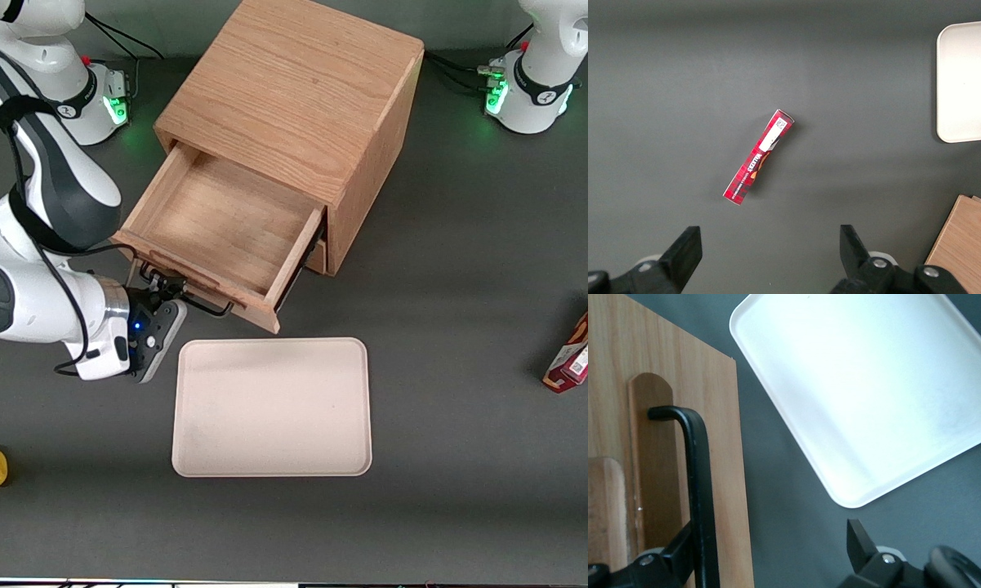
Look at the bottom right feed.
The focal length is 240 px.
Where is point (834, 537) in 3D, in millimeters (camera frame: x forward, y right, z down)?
(377, 78, 151)

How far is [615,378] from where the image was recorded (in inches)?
5.67

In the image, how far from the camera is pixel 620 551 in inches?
5.19

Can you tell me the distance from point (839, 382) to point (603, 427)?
1.015ft

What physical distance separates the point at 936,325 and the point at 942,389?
3.43 inches

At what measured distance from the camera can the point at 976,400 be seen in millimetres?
309

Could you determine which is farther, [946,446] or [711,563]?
[946,446]

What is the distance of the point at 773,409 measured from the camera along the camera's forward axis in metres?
0.408

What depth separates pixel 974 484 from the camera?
31.1 cm

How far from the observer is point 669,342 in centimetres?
18.9

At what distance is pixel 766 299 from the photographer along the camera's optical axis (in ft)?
1.339

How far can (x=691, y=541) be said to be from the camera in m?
0.125

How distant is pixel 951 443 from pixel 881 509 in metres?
0.131

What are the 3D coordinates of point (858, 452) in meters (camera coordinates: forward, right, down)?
(0.362, 0.111, 0.017)

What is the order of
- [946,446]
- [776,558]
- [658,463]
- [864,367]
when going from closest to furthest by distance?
[658,463], [946,446], [864,367], [776,558]

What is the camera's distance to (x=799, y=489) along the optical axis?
0.395m

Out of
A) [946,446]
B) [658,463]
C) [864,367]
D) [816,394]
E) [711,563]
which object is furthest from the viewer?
[816,394]

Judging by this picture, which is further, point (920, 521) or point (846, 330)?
point (846, 330)

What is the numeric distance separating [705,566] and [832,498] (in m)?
0.279

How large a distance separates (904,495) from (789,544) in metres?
0.198

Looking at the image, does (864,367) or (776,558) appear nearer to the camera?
(864,367)

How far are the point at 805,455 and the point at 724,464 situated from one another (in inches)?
6.95

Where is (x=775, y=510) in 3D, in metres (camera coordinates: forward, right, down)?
(0.411, -0.016, 0.118)
